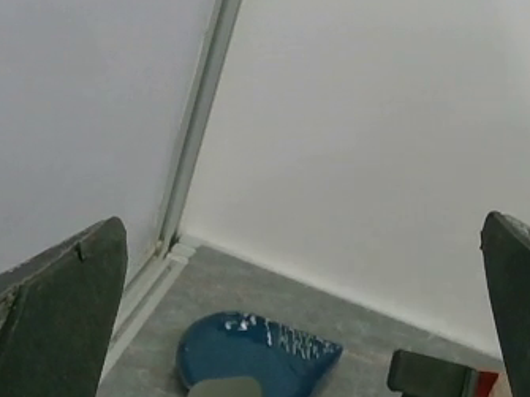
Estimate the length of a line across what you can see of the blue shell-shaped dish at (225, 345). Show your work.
Actual size: about 17.0 cm
Edge pixels: (182, 338), (320, 384)
Size in pixels = sqrt((320 - 182)^2 + (384 - 338)^2) = 145 px
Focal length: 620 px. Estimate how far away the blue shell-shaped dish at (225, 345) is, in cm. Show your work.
Distance from the camera = focal length * actual size / size in pixels = 620 * 17.0 / 145 = 72.7 cm
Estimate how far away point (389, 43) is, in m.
0.843
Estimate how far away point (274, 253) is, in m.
0.974
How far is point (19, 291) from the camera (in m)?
0.097
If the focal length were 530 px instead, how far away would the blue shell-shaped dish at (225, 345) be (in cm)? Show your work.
Distance from the camera = focal length * actual size / size in pixels = 530 * 17.0 / 145 = 62.1 cm
